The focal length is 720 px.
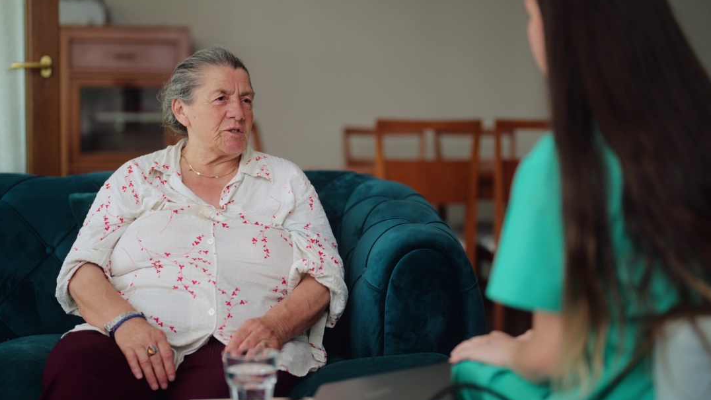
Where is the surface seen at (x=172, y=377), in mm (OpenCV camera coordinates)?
(-360, 348, 1418)

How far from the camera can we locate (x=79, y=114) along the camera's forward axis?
13.3ft

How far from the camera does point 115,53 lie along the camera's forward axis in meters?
4.00

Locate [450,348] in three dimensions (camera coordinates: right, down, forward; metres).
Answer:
(0.21, 0.32, 1.57)

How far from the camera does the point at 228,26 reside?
4.67 metres

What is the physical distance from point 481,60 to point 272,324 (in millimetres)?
3826

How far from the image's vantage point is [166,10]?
457 centimetres

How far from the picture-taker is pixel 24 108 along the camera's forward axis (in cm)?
255

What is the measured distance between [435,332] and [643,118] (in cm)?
84

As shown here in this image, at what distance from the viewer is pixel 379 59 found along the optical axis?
15.9 feet

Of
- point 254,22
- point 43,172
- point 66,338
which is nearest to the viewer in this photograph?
point 66,338

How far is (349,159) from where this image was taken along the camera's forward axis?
469 centimetres

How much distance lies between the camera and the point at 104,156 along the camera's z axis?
4.09m

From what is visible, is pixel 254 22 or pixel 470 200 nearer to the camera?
pixel 470 200

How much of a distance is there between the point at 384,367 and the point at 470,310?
0.27m

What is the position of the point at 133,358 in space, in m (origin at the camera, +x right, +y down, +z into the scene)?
(-0.43, 0.31, 1.40)

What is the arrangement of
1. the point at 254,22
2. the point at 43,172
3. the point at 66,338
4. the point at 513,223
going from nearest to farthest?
the point at 513,223 → the point at 66,338 → the point at 43,172 → the point at 254,22

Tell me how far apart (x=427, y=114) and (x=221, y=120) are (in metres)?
3.32

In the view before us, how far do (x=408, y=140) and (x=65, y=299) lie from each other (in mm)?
3531

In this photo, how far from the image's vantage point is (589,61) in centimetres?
82

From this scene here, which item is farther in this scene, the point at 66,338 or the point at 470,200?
the point at 470,200

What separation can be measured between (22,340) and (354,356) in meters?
0.79
